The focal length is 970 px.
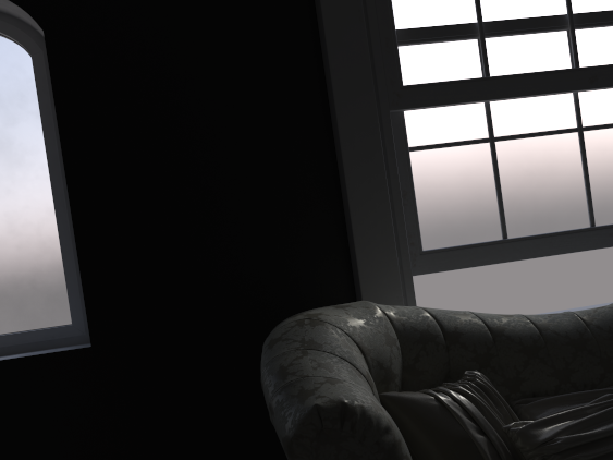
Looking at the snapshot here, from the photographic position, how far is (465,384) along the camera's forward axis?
3.35m

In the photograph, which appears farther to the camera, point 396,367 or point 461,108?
point 461,108

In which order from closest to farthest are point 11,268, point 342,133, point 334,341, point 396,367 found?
1. point 334,341
2. point 396,367
3. point 342,133
4. point 11,268

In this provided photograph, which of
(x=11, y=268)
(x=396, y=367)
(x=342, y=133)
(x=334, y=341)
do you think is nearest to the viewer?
(x=334, y=341)

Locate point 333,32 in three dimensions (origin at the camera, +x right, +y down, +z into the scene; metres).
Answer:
(0.12, -0.83, 4.13)

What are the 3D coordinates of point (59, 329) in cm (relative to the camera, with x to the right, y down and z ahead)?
(-109, 44, 436)

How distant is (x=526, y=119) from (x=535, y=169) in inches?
9.0

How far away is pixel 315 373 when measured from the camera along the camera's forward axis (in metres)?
2.78

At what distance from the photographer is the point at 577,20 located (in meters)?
4.33

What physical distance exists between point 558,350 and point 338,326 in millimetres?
965

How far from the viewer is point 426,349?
3493 millimetres

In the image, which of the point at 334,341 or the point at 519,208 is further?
the point at 519,208

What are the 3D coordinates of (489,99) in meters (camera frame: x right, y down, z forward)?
(0.81, -0.57, 4.23)

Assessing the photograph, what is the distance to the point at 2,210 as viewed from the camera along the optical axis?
14.4 feet

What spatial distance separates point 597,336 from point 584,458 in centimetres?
77

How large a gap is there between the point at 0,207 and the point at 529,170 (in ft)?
7.73

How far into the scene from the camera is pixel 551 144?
4346mm

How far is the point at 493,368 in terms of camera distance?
356 cm

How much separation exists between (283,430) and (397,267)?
164 cm

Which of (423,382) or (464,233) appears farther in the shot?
(464,233)

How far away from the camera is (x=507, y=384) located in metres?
3.55

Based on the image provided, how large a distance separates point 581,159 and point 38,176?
2.44 m

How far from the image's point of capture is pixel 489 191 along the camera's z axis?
4.30m
